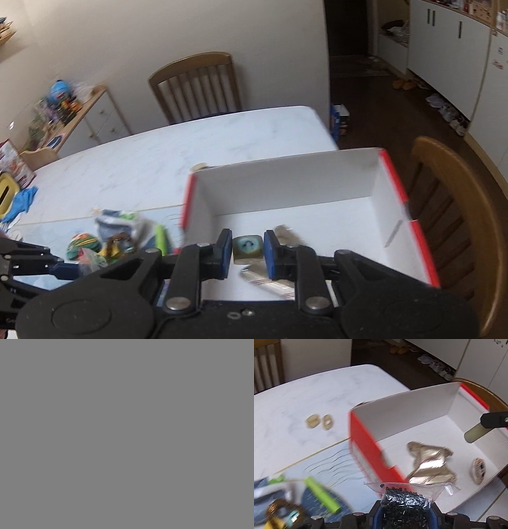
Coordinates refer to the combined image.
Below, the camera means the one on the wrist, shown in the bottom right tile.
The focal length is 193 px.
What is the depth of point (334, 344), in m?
1.076
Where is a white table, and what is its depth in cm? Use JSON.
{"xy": [278, 417], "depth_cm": 38.5}
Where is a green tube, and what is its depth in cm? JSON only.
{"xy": [322, 495], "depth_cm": 29.4}
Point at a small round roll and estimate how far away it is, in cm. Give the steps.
Location: (478, 469)
Endpoints: (474, 483), (481, 459)
Size in the image = √((481 - 474)² + (483 - 459)²) = 25 px
Actual size ≈ 5.2 cm
Depth = focal length · actual size / size in the image = 193 · 5.2 / 25 = 40.1 cm
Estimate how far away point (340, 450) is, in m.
0.370
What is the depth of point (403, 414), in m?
0.387
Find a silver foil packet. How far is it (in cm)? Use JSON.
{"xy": [430, 463], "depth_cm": 35.0}
